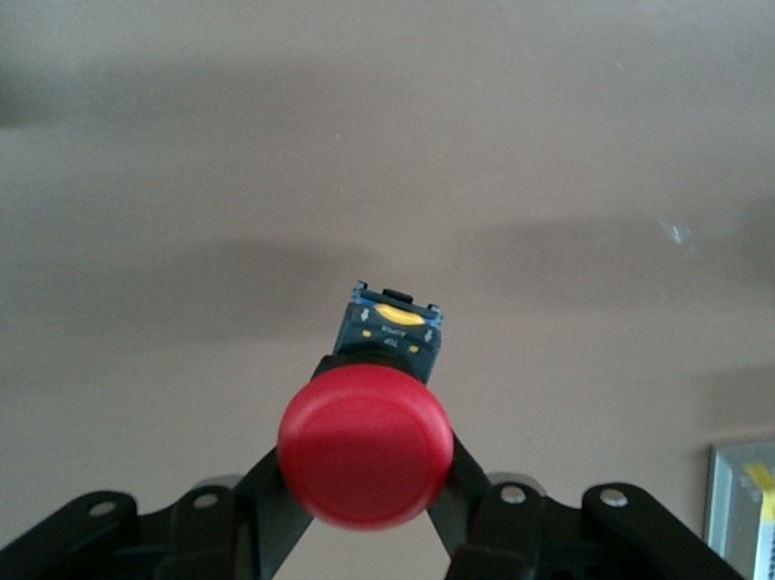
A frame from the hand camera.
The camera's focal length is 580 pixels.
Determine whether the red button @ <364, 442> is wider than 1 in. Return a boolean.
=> True
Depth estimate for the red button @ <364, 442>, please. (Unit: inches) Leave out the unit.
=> 5.0
